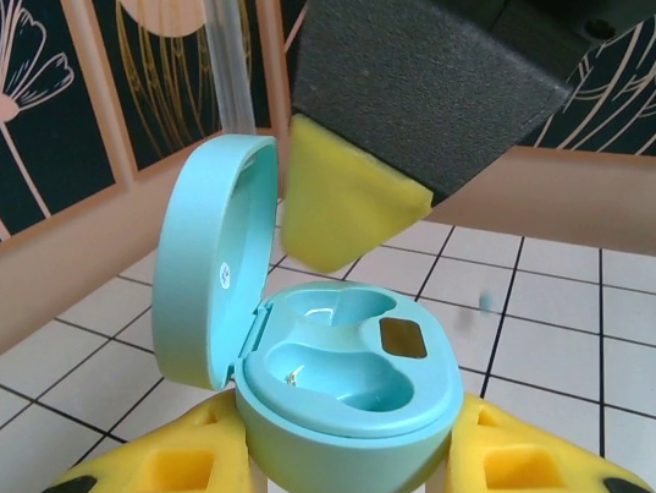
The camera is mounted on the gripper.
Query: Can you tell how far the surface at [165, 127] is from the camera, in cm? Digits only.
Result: 73.4
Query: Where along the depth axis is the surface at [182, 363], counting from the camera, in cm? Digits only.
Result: 6.9
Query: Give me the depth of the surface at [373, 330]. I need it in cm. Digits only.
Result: 9.3
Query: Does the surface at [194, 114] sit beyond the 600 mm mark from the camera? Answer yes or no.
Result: Yes.
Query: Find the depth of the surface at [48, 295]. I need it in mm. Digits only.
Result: 596
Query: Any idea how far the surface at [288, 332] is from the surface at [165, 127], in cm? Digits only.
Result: 71.3
